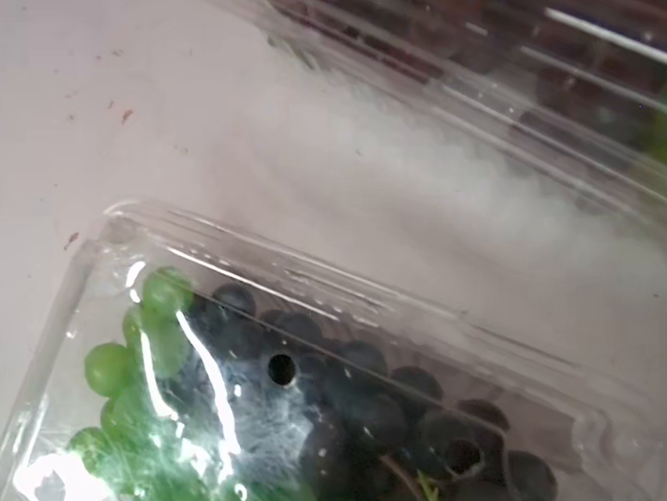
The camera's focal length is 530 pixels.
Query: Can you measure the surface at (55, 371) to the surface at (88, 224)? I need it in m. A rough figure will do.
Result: 0.07 m
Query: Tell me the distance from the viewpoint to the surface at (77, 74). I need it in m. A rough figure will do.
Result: 0.27 m
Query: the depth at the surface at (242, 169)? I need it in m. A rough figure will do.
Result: 0.24 m
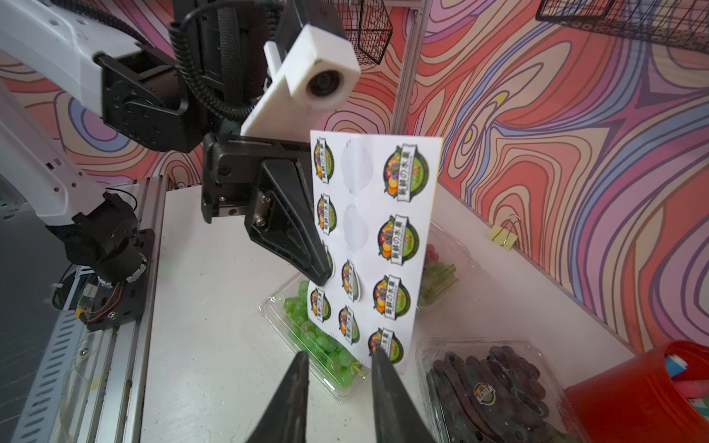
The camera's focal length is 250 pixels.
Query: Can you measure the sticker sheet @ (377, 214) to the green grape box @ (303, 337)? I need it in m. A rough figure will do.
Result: 0.29 m
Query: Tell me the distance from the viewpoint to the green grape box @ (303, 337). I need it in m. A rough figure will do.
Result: 0.35 m
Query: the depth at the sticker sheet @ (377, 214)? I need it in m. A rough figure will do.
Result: 0.12 m
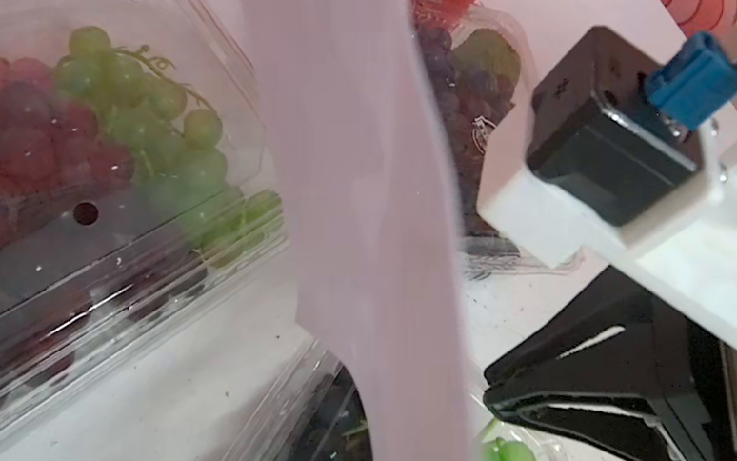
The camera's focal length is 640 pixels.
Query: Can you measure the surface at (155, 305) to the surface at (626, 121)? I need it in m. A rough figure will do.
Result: 0.22 m
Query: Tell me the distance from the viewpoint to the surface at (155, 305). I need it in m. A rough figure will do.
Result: 0.29 m
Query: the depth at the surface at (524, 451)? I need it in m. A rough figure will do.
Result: 0.30 m
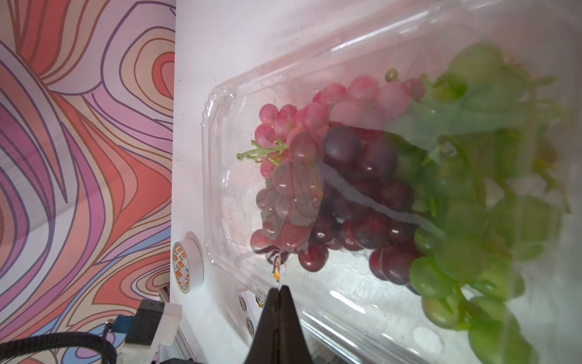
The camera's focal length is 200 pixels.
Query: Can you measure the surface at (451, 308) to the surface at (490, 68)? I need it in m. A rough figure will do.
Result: 0.10 m
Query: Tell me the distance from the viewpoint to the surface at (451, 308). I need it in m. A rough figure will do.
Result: 0.10 m
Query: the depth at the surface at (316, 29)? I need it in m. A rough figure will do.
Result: 0.19 m
